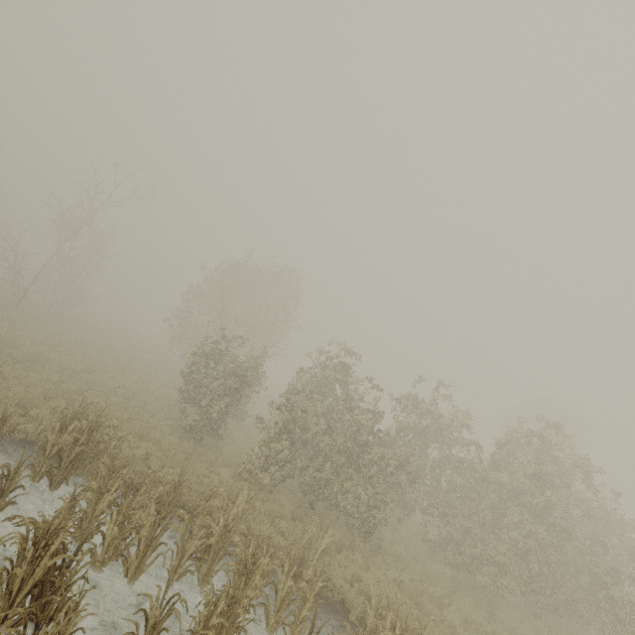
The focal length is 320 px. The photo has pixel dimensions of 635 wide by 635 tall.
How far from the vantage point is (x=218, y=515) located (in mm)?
7000

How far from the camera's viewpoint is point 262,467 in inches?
477

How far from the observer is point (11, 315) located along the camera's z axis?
21.4 metres

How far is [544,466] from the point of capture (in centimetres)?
1198

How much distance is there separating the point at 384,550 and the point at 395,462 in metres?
2.99

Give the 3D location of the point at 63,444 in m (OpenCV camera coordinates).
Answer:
(-6.05, 3.02, 7.58)

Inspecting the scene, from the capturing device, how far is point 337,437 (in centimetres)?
1295

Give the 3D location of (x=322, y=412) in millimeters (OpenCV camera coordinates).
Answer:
(249, 4318, 14469)

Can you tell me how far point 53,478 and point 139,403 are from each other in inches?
339

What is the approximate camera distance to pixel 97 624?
5391mm

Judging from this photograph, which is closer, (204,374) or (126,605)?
(126,605)

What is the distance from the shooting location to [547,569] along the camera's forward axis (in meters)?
11.2

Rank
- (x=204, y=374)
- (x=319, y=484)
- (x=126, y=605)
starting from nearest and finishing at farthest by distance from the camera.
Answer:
(x=126, y=605)
(x=319, y=484)
(x=204, y=374)

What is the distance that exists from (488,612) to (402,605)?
4.62 metres

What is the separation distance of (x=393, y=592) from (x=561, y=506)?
25.6 ft

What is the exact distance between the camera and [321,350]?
15.9 meters

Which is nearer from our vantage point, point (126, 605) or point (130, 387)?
point (126, 605)

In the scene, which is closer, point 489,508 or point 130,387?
point 489,508

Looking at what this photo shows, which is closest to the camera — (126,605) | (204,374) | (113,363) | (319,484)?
(126,605)

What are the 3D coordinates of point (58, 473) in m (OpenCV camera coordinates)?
(-6.23, 3.75, 7.63)

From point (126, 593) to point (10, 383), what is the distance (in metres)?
9.35

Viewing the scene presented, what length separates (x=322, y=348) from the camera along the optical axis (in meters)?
15.9

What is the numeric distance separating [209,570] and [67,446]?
4437mm
